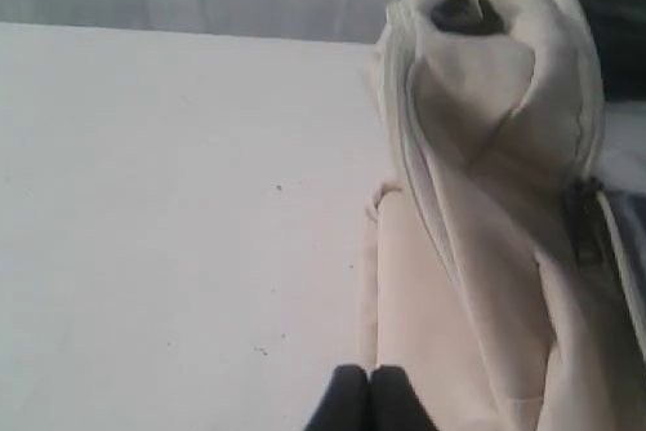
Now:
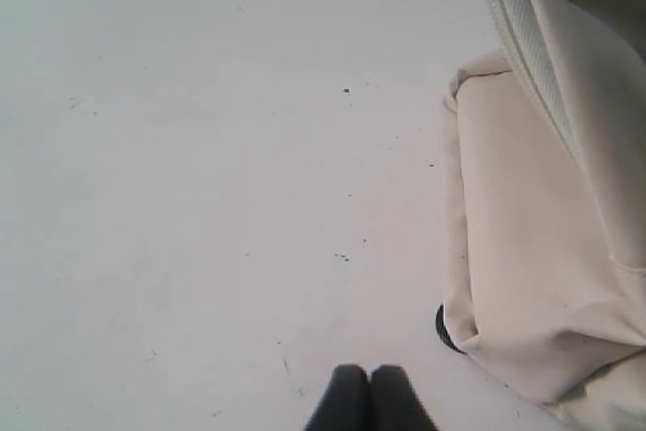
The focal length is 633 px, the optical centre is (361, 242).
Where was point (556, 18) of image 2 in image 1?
[454, 194]
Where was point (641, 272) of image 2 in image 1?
[513, 402]
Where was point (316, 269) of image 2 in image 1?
[236, 363]
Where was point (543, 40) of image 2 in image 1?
[443, 210]
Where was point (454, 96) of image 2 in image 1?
[376, 206]
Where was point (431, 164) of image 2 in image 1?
[351, 267]
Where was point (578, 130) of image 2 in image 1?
[467, 284]
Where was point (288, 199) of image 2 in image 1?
[215, 290]
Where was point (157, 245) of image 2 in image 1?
[83, 328]
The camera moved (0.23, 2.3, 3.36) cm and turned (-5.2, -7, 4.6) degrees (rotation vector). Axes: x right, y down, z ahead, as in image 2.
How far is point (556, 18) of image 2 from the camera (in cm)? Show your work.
In image 1: (454, 194)
Lens distortion: small
With the camera's turn undone = (454, 194) rotated by (5.2, 7, -4.6) degrees = (530, 123)
Disparity in y = 123 - 18 = 105 px
Pixels from centre = 123 - 242 = -119 px
Depth = (focal length * move down - pixels from centre * move ahead) / disparity = (633 * 2.3 - (-119) * 3.36) / 105 = (1455.9 - (-399.84)) / 105 = 1855.74 / 105 = 17.7 cm
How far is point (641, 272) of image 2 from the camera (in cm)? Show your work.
In image 1: (513, 402)
Lens distortion: small
With the camera's turn undone = (513, 402) rotated by (5.2, 7, -4.6) degrees = (605, 331)
Disparity in y = 331 - 272 = 59 px
Pixels from centre = 331 - 242 = 89 px
Depth = (focal length * move down - pixels from centre * move ahead) / disparity = (633 * 2.3 - 89 * 3.36) / 59 = (1455.9 - 299.04) / 59 = 1156.86 / 59 = 19.6 cm
